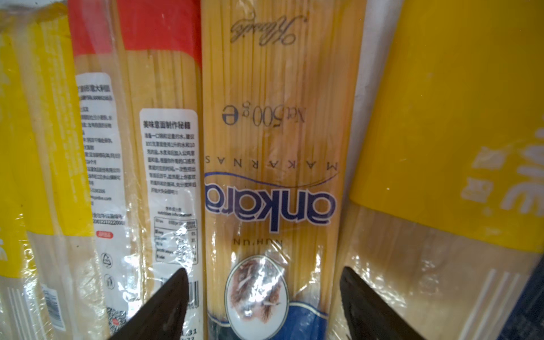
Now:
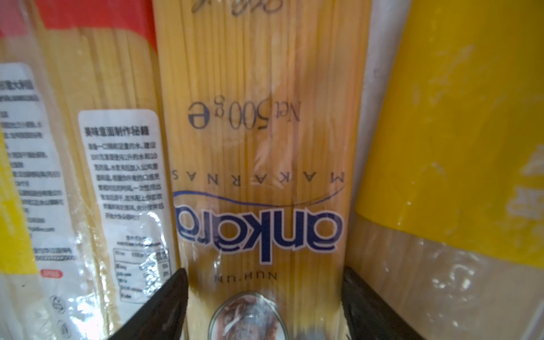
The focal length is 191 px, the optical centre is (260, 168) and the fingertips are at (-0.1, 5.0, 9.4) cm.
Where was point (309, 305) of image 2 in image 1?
[307, 269]
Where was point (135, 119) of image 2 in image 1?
[181, 116]
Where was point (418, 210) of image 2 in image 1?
[395, 195]
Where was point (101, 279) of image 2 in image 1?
[142, 241]
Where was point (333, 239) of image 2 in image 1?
[327, 215]
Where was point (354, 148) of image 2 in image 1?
[347, 145]
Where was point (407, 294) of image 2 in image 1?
[387, 264]
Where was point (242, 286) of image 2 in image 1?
[254, 250]
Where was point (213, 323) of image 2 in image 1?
[230, 279]
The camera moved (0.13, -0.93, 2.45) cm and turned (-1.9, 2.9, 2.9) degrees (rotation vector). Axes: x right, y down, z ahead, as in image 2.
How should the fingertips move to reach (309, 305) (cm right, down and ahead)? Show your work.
Same point in image 1: (307, 269)
Lens distortion: small
Corrected for the turn = (307, 269) rotated by (1.9, -2.9, -2.9) degrees = (301, 258)
Disparity in y = 258 - 305 = -47 px
Pixels from centre = 258 - 168 = 90 px
Depth = (focal length * move down - pixels from centre * move ahead) / disparity = (191 * (-0.93) - 90 * 2.45) / (-47) = (-177.63 - 220.5) / (-47) = -398.13 / (-47) = 8.5 cm
Right of the camera ~ 2.2 cm
Down from the camera ~ 5.7 cm
From the fingertips = (right, down, depth) - fingertips = (2.2, 5.7, 8.5) - (-0.1, 5.0, 9.4) = (2.3, 0.7, -0.9) cm
Between the fingers? maybe
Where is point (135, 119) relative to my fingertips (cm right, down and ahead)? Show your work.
Same point in image 1: (181, 116)
Lens distortion: small
Corrected for the turn = (181, 116) rotated by (1.9, -2.9, -2.9) degrees = (166, 112)
Disparity in x = 166 - 135 = 31 px
Pixels from centre = 166 - 260 = -94 px
Depth = (focal length * move right - pixels from centre * move ahead) / disparity = (191 * 0.13 - (-94) * 2.45) / 31 = (24.83 - (-230.3)) / 31 = 255.13 / 31 = 8.2 cm
Right of the camera = (x - centre x) * depth / focal length = (135 - 260) * 8.2 / 191 = -5.4 cm
Down from the camera = (y - centre y) * depth / focal length = (119 - 168) * 8.2 / 191 = -2.1 cm
From the fingertips = (right, down, depth) - fingertips = (-5.4, -2.1, 8.2) - (-0.1, 5.0, 9.4) = (-5.3, -7.1, -1.2) cm
Between the fingers? no
